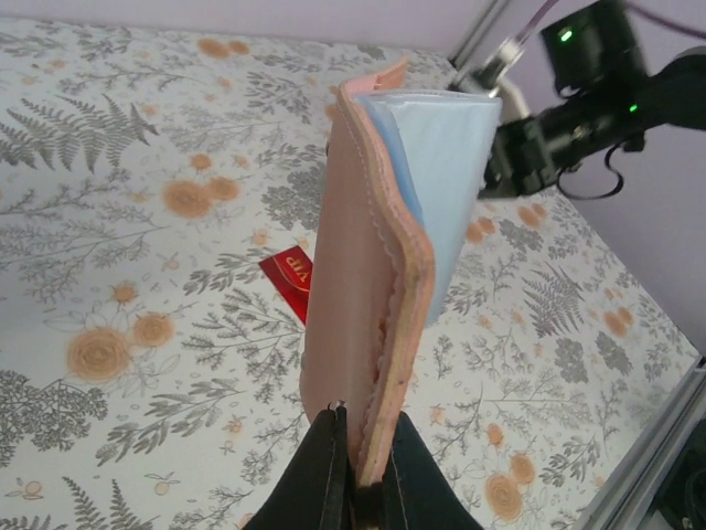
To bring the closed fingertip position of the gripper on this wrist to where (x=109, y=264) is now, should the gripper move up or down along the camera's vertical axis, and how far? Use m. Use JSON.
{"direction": "up", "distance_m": 0.035}

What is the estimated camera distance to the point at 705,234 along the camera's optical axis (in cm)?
74.9

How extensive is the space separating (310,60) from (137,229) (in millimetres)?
413

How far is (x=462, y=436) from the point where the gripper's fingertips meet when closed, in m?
0.384

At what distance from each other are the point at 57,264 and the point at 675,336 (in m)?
0.815

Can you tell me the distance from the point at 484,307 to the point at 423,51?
568mm

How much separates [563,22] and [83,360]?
0.474 metres

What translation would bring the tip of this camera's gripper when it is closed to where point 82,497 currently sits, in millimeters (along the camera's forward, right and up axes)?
(197, -169, -109)

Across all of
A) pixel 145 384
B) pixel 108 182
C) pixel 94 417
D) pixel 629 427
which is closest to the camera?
pixel 94 417

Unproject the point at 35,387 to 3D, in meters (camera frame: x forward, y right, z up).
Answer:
(0.314, -0.210, -0.081)

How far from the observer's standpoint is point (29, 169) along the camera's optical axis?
40.0 centimetres

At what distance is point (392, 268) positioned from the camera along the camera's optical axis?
71 millimetres

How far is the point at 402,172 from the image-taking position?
0.087 m

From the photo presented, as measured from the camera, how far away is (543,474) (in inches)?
18.17

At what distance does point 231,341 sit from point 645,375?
554 mm

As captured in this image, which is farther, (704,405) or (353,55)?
(353,55)

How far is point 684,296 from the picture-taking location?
2.604 feet

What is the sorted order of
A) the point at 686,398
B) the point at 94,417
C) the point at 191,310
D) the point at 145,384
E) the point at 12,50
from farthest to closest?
the point at 686,398 → the point at 12,50 → the point at 191,310 → the point at 145,384 → the point at 94,417

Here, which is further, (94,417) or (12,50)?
(12,50)

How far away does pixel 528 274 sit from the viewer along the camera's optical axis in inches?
25.28

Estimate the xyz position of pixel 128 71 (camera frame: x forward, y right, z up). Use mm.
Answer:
(519, -246, 212)

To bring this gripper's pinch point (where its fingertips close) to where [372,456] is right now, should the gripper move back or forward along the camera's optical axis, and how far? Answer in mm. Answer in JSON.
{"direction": "back", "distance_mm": 21}

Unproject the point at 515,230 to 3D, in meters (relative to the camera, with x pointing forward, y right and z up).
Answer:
(0.690, 0.236, 0.050)

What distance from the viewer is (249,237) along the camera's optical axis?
18.28 inches

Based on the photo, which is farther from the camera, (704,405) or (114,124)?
(704,405)

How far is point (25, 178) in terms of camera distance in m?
0.394
